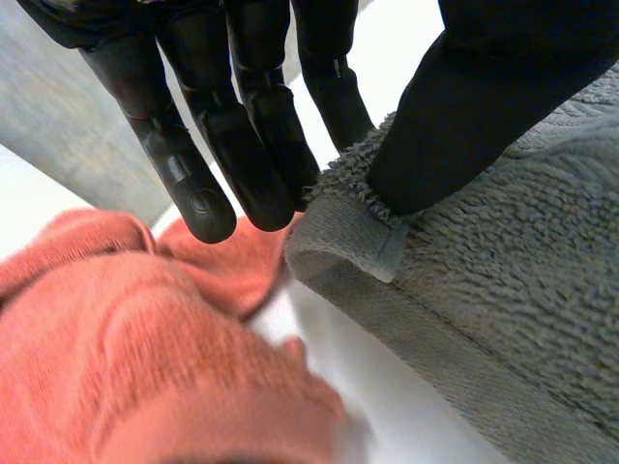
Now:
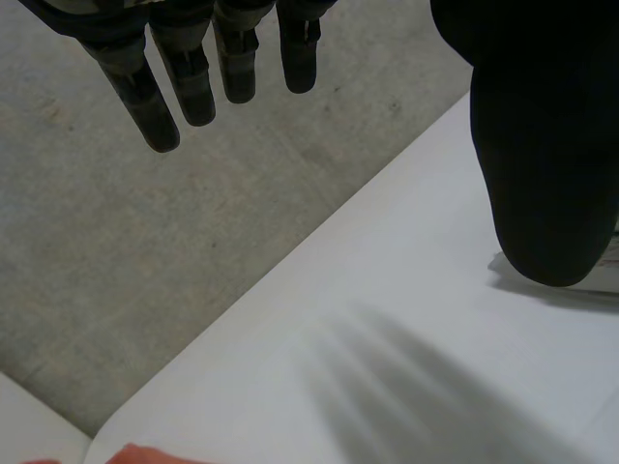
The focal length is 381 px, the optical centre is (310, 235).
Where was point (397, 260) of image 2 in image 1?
out of view
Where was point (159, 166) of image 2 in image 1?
out of view
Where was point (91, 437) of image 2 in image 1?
hidden
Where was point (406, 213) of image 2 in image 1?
out of view
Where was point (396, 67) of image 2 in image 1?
out of view
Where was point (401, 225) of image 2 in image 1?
out of view
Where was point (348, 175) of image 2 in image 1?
out of view
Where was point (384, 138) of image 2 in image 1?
out of view
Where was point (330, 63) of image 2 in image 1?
out of view
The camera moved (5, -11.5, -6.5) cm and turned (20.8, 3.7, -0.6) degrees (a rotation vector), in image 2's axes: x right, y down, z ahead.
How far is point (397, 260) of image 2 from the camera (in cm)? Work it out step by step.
In image 1: out of view, so can't triangulate
Estimated depth ≈ 40.1 cm
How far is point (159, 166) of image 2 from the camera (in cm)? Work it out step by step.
In image 1: out of view, so can't triangulate
Estimated depth ≈ 60.9 cm
